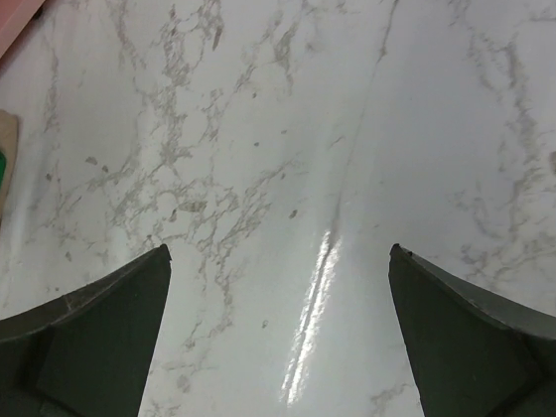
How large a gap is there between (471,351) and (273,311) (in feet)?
0.630

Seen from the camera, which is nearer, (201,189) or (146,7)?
(201,189)

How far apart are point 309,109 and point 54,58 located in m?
0.297

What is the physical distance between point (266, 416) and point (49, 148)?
1.066 ft

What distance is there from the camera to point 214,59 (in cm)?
30.8

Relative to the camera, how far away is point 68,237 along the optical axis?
1.197 ft

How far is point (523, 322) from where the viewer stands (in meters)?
0.078

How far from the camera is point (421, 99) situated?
237 mm

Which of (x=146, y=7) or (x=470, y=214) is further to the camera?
(x=146, y=7)

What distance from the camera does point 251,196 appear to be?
11.14 inches

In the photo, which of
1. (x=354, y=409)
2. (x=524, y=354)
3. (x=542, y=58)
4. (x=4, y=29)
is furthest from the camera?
(x=4, y=29)

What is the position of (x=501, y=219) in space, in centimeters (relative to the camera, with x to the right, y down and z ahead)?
(12.4, 0.6, 21.2)

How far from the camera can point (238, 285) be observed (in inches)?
11.07

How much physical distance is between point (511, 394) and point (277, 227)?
8.15 inches

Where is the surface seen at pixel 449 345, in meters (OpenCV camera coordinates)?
(0.043, 0.034, 0.096)

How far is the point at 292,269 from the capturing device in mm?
264

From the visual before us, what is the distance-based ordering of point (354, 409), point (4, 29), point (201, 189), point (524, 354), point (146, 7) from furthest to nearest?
point (4, 29) > point (146, 7) > point (201, 189) > point (354, 409) > point (524, 354)

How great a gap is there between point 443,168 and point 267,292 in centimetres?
14.0

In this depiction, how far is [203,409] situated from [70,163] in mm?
255

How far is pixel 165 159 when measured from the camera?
32.2 centimetres

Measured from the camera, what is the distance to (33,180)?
1.298 feet

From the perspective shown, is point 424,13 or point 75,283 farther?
point 75,283

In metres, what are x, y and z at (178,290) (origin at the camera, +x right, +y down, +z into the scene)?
(-0.078, 0.064, 0.304)
